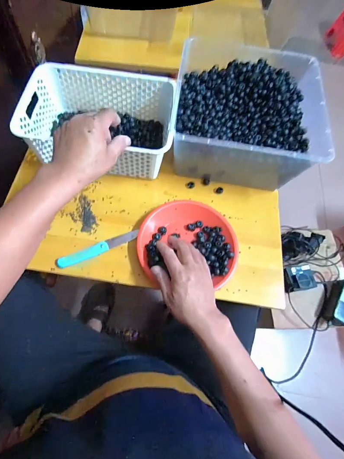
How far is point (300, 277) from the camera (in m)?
0.71
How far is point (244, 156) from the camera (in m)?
0.48
